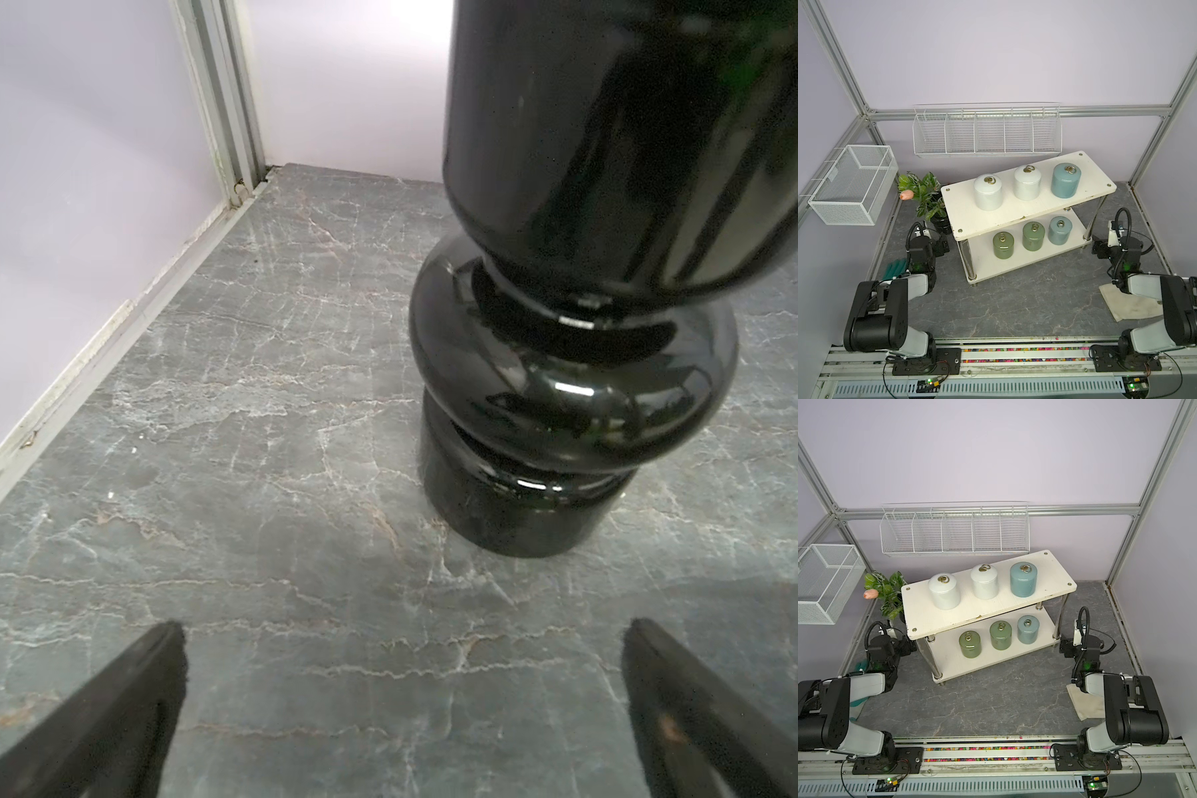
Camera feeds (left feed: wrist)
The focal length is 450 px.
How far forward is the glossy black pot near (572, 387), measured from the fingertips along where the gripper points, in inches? Approx. 1.8 inches.
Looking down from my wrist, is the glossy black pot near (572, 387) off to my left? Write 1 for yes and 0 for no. 0
